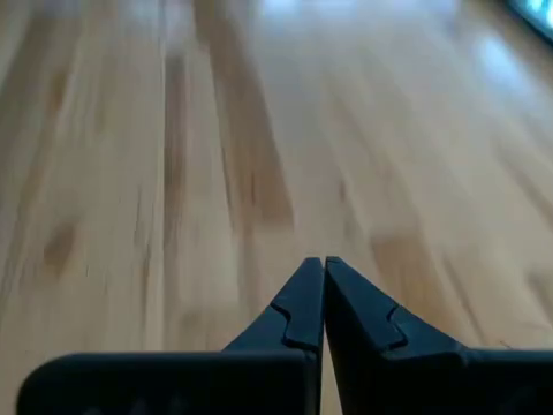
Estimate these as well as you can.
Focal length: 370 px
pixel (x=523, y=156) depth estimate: 30 cm
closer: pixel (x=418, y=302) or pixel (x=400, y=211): pixel (x=418, y=302)
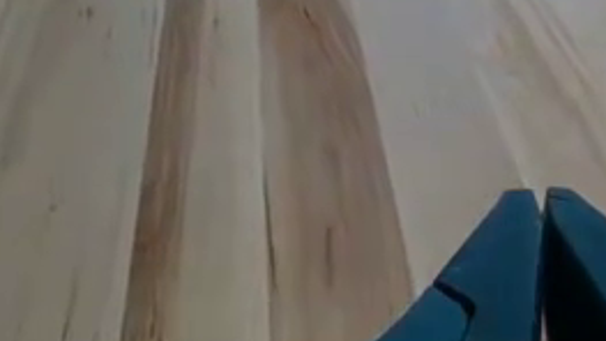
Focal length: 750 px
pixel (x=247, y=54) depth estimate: 34 cm
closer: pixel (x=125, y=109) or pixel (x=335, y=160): pixel (x=335, y=160)
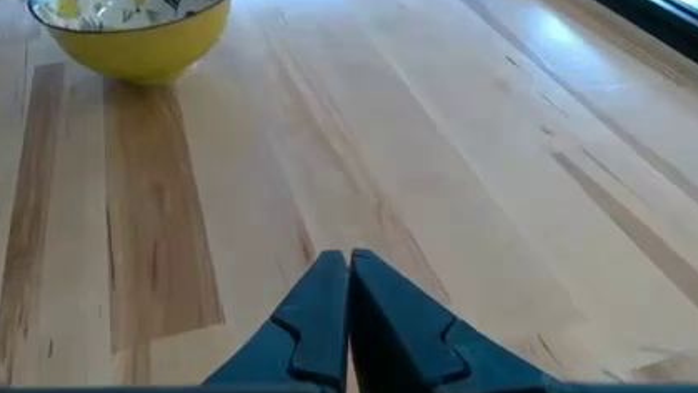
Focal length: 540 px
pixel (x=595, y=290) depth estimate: 23 cm
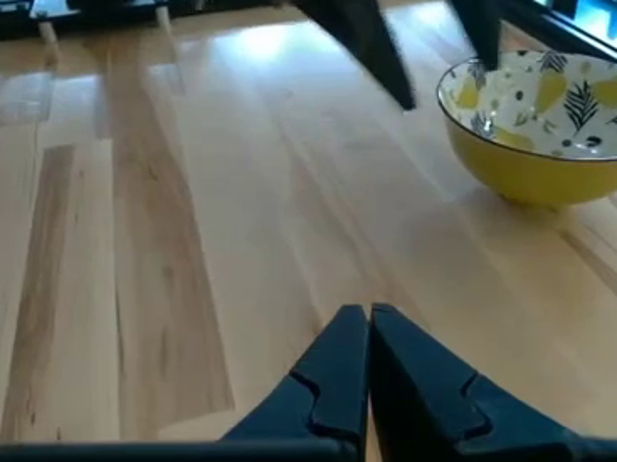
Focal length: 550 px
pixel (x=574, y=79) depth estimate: 32 cm
